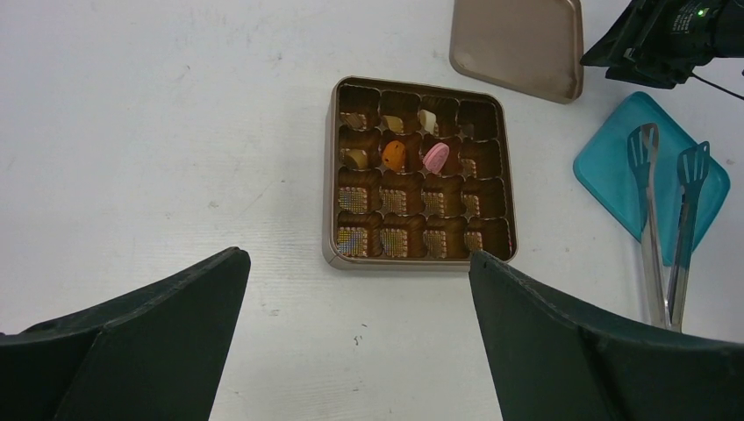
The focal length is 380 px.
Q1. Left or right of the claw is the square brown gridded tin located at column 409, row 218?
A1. right

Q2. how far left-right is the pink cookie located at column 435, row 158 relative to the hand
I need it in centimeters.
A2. right 6.9

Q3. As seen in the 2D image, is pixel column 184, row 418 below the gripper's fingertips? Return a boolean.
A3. True

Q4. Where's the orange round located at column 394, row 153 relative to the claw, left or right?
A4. right

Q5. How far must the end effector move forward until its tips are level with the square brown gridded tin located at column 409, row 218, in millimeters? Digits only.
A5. 160

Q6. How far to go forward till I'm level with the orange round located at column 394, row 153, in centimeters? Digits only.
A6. 21.2

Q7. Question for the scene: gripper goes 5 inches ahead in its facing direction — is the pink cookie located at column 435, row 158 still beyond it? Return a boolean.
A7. True

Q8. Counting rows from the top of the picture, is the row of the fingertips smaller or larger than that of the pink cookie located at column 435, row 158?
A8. Larger

